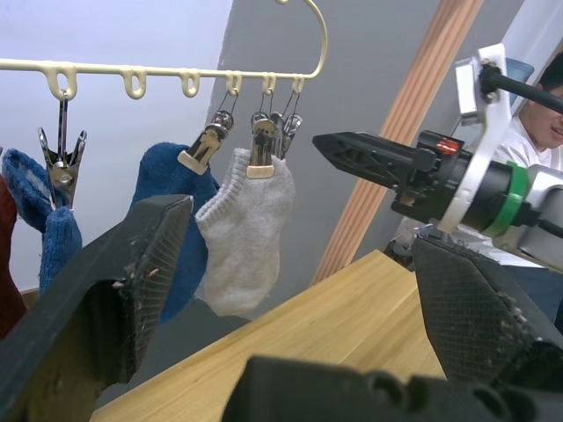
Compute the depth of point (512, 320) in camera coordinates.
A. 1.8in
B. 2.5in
B.
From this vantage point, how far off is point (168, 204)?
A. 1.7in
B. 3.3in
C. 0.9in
B.
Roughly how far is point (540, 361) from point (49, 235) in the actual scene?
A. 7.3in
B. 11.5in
A.
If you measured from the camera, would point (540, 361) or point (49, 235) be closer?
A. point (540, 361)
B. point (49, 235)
A.
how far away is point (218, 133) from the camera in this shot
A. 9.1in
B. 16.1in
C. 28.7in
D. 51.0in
A.
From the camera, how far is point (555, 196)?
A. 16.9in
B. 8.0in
B.
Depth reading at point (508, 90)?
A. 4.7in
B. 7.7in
B.
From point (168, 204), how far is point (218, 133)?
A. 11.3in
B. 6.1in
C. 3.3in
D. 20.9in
B.
